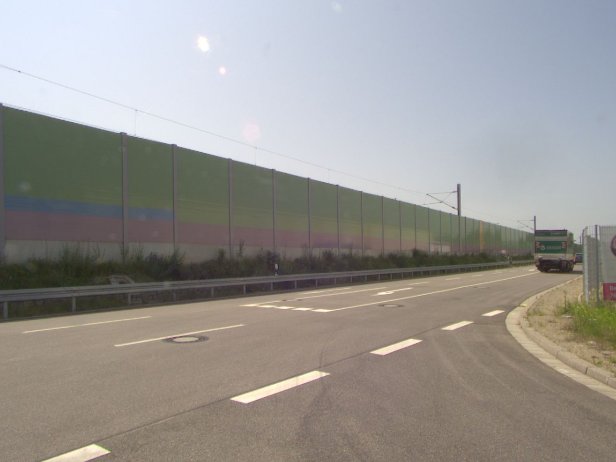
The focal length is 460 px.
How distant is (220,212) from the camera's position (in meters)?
24.7

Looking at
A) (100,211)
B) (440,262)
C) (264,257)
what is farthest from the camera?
(440,262)

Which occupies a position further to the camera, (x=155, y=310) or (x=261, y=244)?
(x=261, y=244)

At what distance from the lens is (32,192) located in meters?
17.0

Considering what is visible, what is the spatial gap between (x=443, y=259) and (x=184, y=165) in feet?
119

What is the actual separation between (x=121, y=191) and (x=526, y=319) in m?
16.5

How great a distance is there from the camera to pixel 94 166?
19.0 m

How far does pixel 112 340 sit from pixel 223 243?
16647 millimetres

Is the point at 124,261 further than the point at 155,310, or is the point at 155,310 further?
the point at 124,261

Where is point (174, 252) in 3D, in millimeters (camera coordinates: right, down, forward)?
(-6351, 1014, 21981)

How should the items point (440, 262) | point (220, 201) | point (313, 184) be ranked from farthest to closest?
point (440, 262)
point (313, 184)
point (220, 201)

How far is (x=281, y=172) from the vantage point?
2925cm

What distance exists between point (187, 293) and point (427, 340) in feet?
47.8

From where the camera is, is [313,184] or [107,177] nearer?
[107,177]

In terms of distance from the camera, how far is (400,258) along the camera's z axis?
40.2 m

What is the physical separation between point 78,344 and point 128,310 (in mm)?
6674

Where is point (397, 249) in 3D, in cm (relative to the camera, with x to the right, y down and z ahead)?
(837, 169, 4293)

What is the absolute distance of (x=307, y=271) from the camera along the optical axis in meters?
29.0

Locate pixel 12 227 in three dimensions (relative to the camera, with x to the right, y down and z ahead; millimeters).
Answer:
(-10489, -113, 16397)

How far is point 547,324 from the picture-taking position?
10033mm

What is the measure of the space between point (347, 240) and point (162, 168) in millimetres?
17294

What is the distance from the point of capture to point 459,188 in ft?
194

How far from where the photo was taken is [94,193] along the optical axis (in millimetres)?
18928
